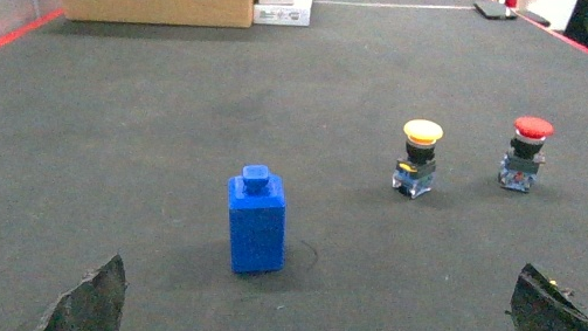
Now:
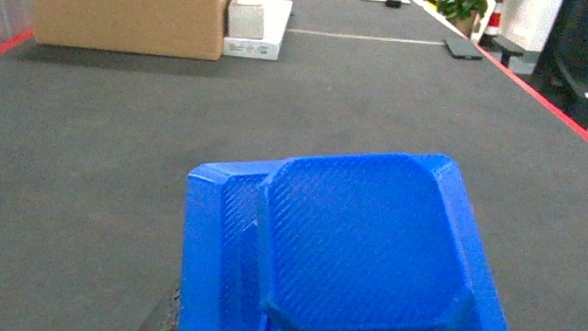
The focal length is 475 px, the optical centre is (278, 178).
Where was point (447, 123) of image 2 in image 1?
[492, 72]
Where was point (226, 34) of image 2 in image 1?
[256, 1]
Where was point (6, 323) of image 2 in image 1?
[77, 249]
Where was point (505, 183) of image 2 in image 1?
[565, 120]
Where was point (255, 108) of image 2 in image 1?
[294, 65]
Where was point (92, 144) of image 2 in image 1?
[137, 99]
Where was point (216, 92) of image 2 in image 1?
[253, 54]
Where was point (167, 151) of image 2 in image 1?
[213, 103]
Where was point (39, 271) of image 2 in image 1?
[103, 206]
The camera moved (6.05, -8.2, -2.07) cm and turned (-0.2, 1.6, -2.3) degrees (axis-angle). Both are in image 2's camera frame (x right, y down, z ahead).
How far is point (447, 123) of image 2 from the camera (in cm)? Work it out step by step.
Same point in image 1: (492, 72)
Lens distortion: small
Corrected for the turn = (492, 72) rotated by (0.2, -1.6, 2.3) degrees = (480, 80)
Parallax in y = 80 − 123 = -43 px
Pixels from centre = 80 − 178 = -98 px
Depth = (focal length × move down − pixels from centre × move ahead) / parallax = (475 × (-8.2) − (-98) × (-2.07)) / (-43) = (-3895 − 202.86) / (-43) = -4097.86 / (-43) = 95.3 cm
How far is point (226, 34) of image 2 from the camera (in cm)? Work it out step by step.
Same point in image 1: (256, 1)
Lens distortion: small
Corrected for the turn = (256, 1) rotated by (0.2, -1.6, 2.3) degrees = (250, -2)
Parallax in y = -2 − 34 = -36 px
Pixels from centre = -2 − 178 = -180 px
Depth = (focal length × move down − pixels from centre × move ahead) / parallax = (475 × (-8.2) − (-180) × (-2.07)) / (-36) = (-3895 − 372.6) / (-36) = -4267.6 / (-36) = 118.5 cm
